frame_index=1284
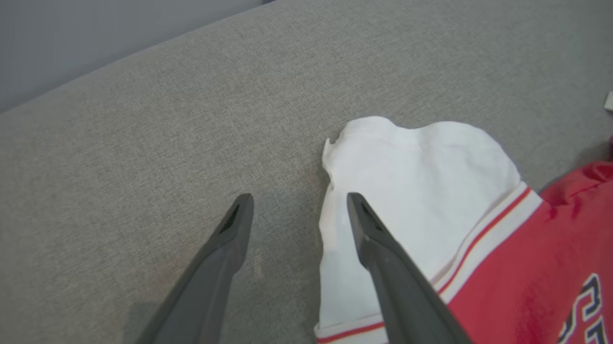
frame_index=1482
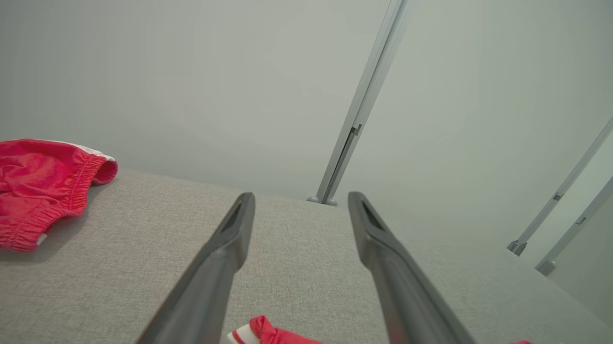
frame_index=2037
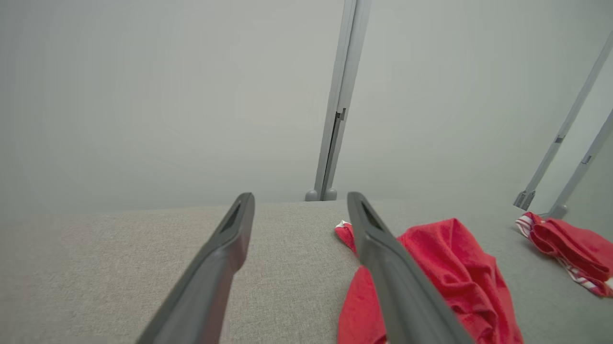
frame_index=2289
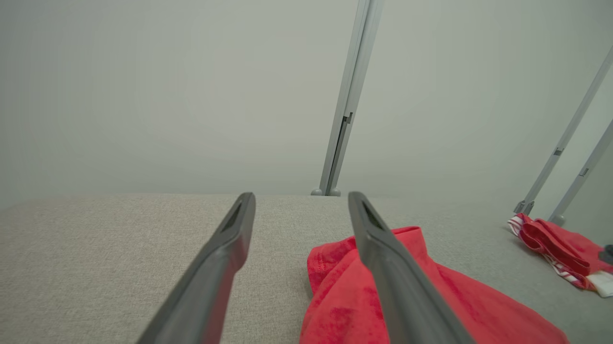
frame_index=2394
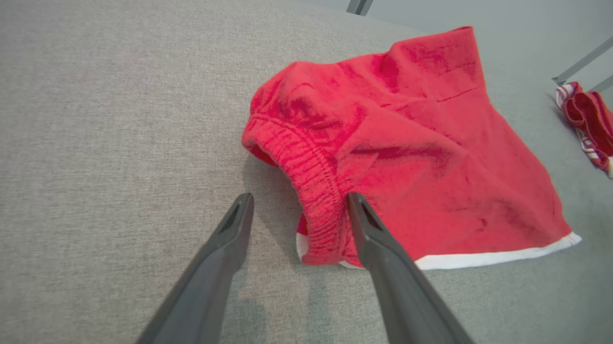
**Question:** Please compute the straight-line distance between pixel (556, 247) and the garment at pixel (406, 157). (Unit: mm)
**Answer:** roughly 219 millimeters

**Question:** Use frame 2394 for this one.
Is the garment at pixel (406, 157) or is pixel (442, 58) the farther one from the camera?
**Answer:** Pixel (442, 58).

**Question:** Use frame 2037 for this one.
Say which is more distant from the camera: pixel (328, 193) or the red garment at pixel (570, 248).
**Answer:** Pixel (328, 193) is the farther one.

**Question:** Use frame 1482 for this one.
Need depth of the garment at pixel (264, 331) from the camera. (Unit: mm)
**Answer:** 154 millimeters or so.

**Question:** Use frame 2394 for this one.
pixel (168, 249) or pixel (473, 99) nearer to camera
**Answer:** Pixel (168, 249), I think.

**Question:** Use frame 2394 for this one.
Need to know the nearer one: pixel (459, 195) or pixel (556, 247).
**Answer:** That's pixel (459, 195).

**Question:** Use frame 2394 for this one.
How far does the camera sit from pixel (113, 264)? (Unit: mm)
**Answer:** It's roughly 124 millimeters from the lens.

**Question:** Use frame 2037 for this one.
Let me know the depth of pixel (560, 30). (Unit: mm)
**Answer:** Depth: 713 millimeters.

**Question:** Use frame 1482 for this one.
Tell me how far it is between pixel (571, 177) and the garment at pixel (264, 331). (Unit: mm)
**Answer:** About 1388 millimeters, straight-line.

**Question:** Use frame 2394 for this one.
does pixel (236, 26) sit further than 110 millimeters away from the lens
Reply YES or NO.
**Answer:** YES

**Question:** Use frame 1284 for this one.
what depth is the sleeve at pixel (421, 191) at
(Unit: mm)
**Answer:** Around 147 millimeters.

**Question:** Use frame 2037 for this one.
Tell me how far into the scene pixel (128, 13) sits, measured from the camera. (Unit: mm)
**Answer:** Around 432 millimeters.

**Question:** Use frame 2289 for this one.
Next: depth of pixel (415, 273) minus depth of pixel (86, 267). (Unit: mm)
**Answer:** Looks like -168 millimeters.

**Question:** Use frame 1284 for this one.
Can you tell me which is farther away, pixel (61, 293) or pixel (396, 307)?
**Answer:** I'd go with pixel (61, 293).

